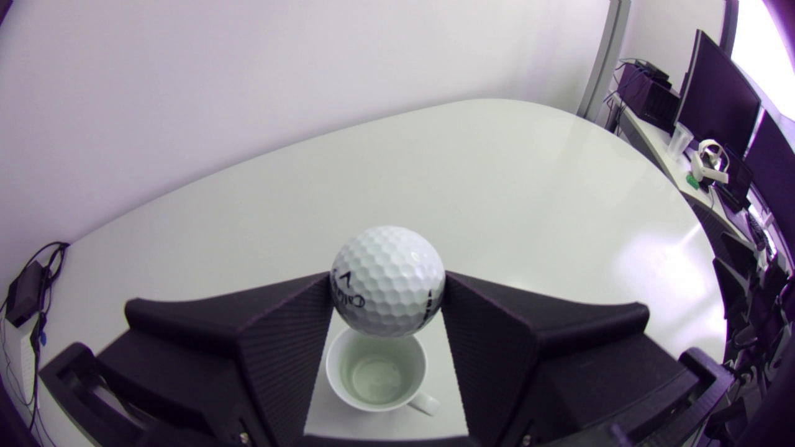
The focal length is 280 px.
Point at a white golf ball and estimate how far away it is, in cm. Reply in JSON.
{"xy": [389, 281], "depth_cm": 10.8}
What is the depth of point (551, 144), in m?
0.59
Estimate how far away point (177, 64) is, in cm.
32.9
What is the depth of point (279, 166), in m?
0.51
